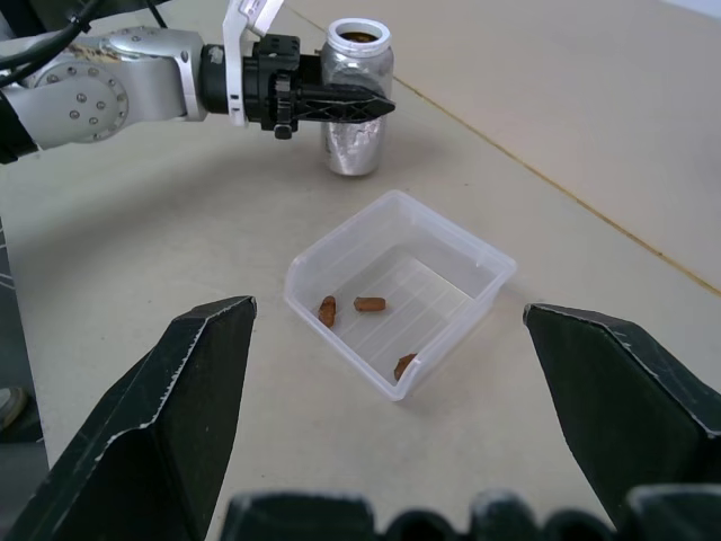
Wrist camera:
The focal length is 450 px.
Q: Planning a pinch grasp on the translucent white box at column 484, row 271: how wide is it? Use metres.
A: 0.105 m
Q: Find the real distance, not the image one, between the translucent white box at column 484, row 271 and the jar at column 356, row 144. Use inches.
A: 5.7 in
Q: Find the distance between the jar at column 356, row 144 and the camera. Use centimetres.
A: 35.1 cm
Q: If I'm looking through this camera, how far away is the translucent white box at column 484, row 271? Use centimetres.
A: 28.6 cm
